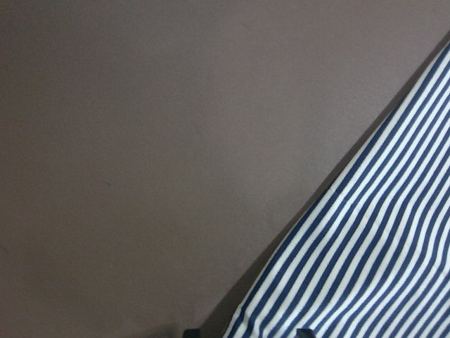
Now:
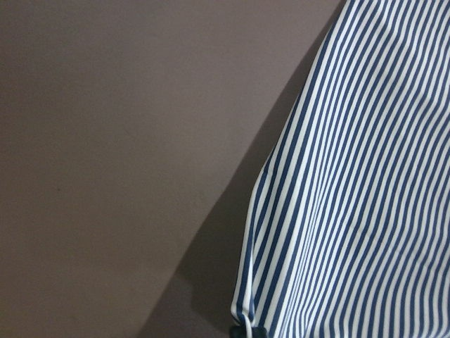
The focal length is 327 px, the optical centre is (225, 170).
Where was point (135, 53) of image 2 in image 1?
[218, 38]
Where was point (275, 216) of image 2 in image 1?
[354, 255]
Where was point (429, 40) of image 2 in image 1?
out of view
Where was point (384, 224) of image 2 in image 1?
out of view
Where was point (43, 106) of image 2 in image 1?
[107, 82]
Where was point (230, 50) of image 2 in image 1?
[325, 52]
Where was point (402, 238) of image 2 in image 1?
out of view
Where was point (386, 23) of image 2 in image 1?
out of view
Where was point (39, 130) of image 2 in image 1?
[97, 108]
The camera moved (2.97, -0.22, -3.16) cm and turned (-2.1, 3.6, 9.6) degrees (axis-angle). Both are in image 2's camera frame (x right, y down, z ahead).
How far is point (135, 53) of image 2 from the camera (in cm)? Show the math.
Match in image 1: (218, 38)
Lens distortion: small
Corrected for the turn = (218, 38) rotated by (2.1, -3.6, -9.6) degrees = (174, 28)
Shift in x = 174 - 135 = 39 px
Pixels from centre = 174 - 225 = -51 px
Depth = (focal length * move right - pixels from centre * move ahead) / shift = (327 * 2.97 - (-51) * (-3.16)) / 39 = (971.19 - 161.16) / 39 = 810.03 / 39 = 20.8 cm
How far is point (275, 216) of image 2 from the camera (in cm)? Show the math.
Match in image 1: (354, 255)
Lens distortion: small
Corrected for the turn = (354, 255) rotated by (2.1, -3.6, -9.6) degrees = (341, 220)
Shift in x = 341 - 275 = 66 px
Pixels from centre = 341 - 225 = 116 px
Depth = (focal length * move right - pixels from centre * move ahead) / shift = (327 * 2.97 - 116 * (-3.16)) / 66 = (971.19 - (-366.56)) / 66 = 1337.75 / 66 = 20.3 cm
